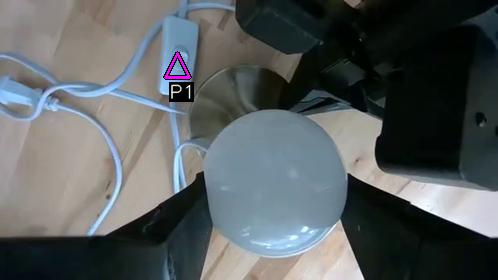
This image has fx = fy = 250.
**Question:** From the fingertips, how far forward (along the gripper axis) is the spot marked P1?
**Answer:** Approx. 0.127 m.

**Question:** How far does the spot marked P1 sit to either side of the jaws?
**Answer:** Left 0.074 m.

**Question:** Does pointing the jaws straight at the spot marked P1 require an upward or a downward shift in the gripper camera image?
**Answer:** Up.

